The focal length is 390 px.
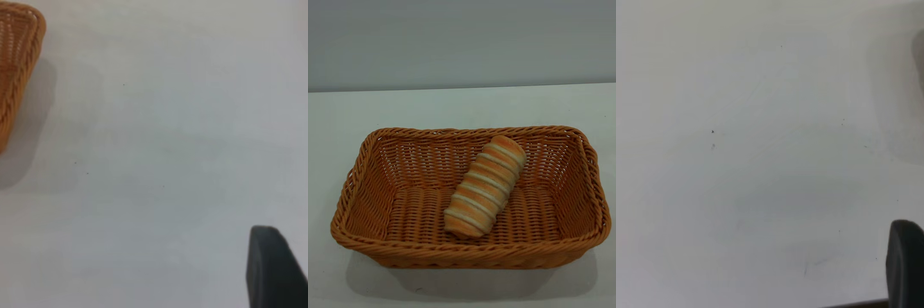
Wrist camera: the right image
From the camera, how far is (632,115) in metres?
0.54

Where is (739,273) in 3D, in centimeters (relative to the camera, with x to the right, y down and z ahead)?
(-3.2, 12.6, 41.8)

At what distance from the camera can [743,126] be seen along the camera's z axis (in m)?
0.51

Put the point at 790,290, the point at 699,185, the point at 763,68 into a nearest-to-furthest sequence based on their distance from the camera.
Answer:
the point at 790,290, the point at 699,185, the point at 763,68

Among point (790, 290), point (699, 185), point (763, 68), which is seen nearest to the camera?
point (790, 290)

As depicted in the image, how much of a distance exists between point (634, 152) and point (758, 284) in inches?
9.10

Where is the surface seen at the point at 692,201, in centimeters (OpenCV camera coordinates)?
(-9.0, 5.6, 46.5)

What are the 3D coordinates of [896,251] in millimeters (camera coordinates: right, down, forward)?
(36, 28, 109)

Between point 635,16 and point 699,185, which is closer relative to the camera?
point 699,185

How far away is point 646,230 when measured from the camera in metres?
0.46

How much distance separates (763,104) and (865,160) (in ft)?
0.50

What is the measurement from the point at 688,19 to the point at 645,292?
0.40 m

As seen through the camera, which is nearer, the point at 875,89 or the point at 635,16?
the point at 875,89

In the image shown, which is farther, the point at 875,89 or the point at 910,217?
the point at 875,89

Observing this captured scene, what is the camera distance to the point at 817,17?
585 mm

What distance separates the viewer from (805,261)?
0.41 meters

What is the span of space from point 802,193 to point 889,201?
0.10 meters

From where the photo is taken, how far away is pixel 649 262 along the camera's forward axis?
1.431ft

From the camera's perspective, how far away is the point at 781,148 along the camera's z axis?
0.48 meters

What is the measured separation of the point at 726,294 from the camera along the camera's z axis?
0.41 metres

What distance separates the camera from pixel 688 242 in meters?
0.44

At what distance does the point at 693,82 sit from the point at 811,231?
0.27 m

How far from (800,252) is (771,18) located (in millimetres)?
358
